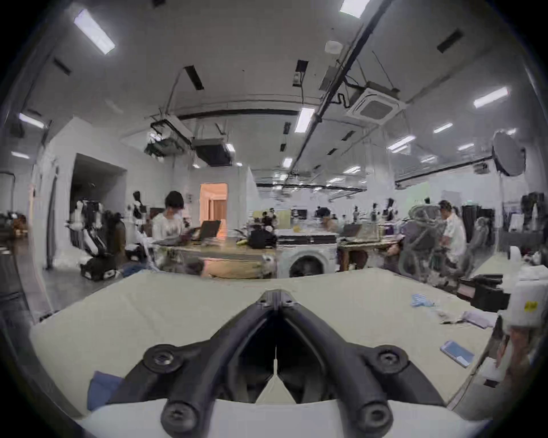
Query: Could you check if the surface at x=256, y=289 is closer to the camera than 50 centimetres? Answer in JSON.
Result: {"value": false}
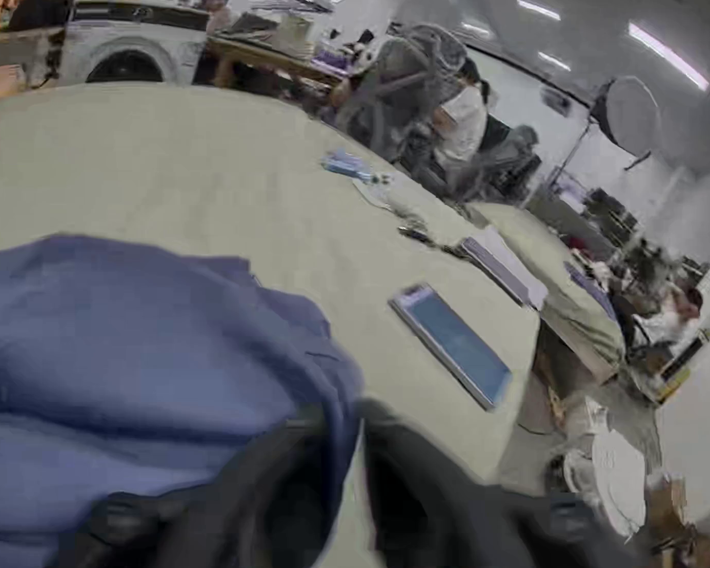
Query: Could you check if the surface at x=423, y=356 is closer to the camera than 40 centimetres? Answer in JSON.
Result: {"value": true}
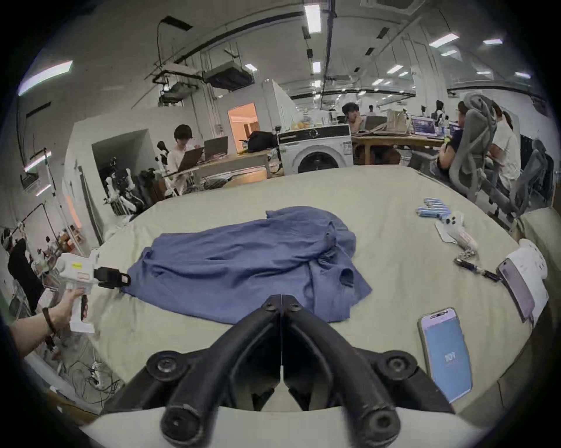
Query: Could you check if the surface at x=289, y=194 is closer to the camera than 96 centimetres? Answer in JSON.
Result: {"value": true}
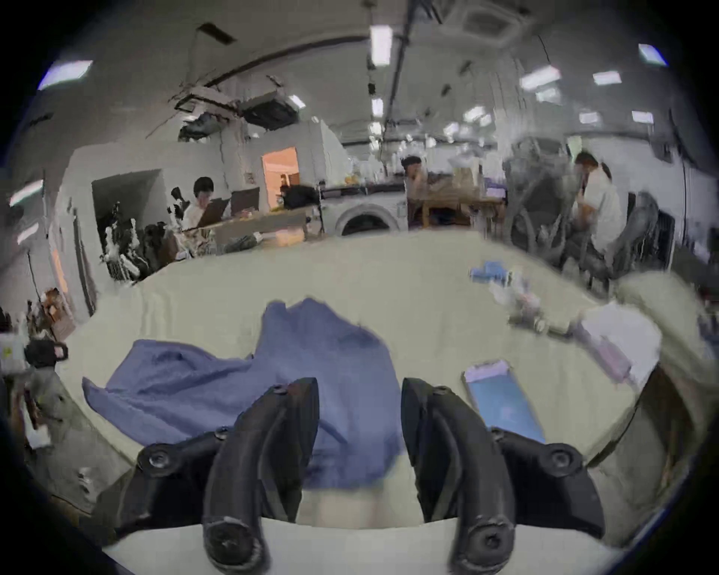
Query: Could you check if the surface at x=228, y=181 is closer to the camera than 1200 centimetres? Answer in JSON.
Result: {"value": true}
